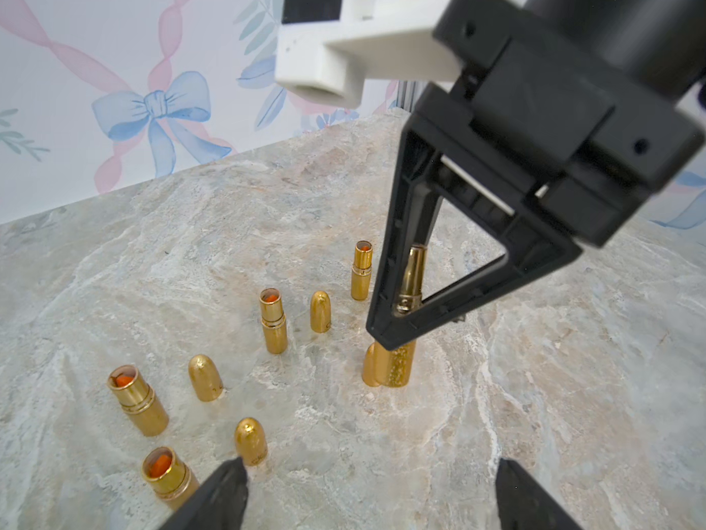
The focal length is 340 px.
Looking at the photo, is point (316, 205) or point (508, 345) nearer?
point (508, 345)

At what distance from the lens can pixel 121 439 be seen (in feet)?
0.807

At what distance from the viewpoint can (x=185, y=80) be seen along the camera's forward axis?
0.480m

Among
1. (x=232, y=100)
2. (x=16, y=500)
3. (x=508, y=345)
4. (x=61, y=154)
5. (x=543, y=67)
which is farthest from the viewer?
(x=232, y=100)

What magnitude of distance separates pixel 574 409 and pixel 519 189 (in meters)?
0.266

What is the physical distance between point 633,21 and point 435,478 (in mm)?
249

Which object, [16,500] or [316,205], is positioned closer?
[16,500]

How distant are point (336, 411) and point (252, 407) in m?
0.065

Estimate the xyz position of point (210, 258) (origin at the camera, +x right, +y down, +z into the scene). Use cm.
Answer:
(-15.4, -0.6, 38.3)

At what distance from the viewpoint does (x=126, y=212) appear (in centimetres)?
42.8

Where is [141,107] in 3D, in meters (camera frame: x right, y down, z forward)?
(-0.269, -0.187, 0.461)

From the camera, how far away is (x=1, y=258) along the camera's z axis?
364mm

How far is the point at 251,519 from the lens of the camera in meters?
0.213

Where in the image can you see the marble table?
(577, 391)

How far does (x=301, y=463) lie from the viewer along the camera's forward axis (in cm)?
23.9

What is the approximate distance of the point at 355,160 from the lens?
1.853 feet

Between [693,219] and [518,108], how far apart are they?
2.074 ft

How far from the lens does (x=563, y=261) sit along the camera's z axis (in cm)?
10.0
